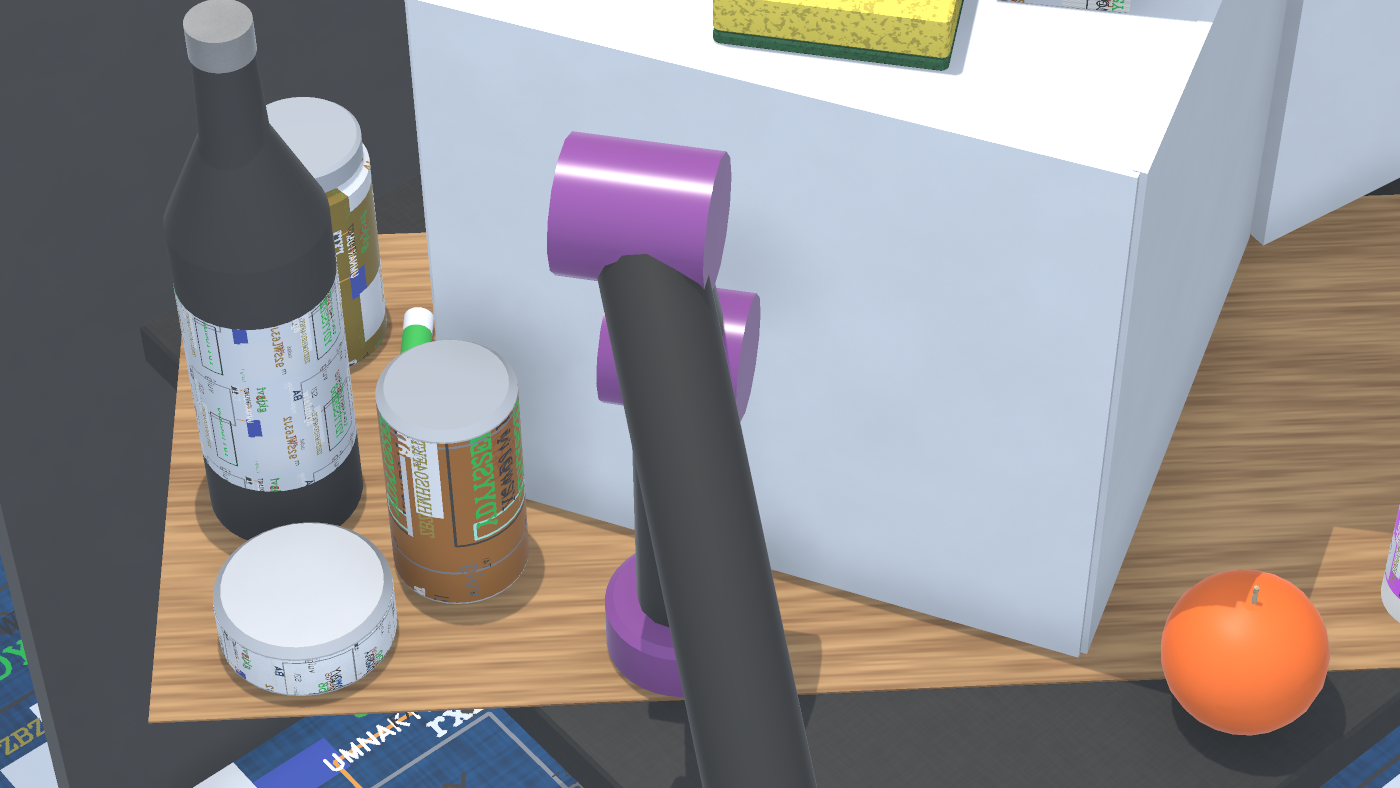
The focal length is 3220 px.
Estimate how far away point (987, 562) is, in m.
1.506
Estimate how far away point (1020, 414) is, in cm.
142.9
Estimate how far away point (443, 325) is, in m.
1.534
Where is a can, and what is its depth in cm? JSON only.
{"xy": [305, 608], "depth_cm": 150.8}
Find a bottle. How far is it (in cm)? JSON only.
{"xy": [258, 299], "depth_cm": 146.0}
